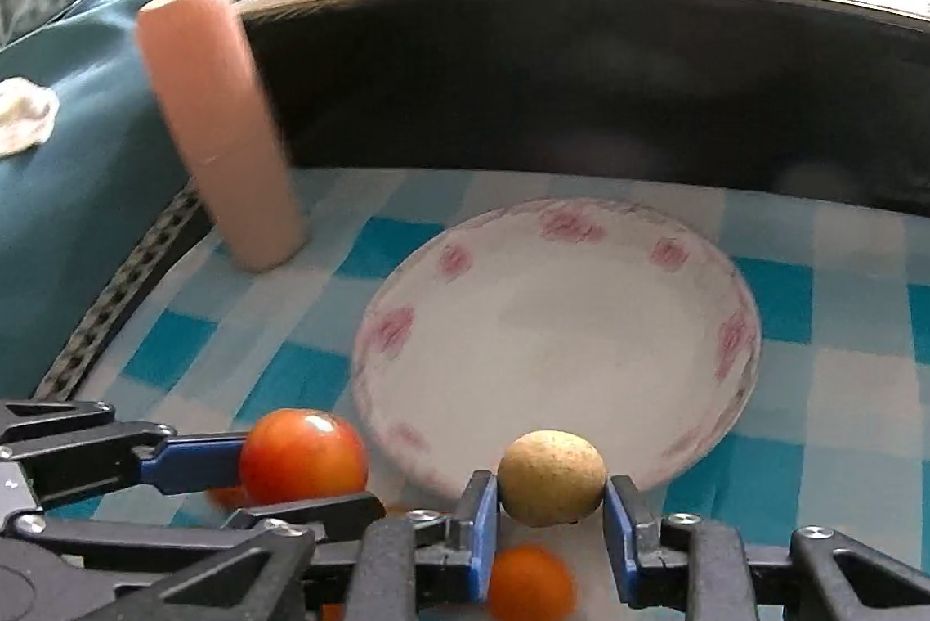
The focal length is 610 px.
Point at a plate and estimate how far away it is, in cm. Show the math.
Location: (595, 320)
Edge pixels: (353, 354), (760, 337)
Span in pixels = √((760 - 353)² + (354 - 337)²) = 407 px
True span ≈ 18.3 cm
Distance = focal length × true span / span in pixels = 610 × 18.3 / 407 = 27.4 cm
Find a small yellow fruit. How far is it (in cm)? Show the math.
Location: (550, 471)
Edge pixels: (552, 430), (552, 524)
Span in pixels = 524 - 430 = 94 px
True span ≈ 2.2 cm
Distance = focal length × true span / span in pixels = 610 × 2.2 / 94 = 14.3 cm
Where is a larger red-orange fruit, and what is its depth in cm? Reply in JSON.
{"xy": [296, 452], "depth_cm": 17.4}
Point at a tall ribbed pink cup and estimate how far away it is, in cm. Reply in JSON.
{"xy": [191, 39], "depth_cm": 25.1}
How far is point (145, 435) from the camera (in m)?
0.161
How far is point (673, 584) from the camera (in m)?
0.096
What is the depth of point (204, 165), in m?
0.304
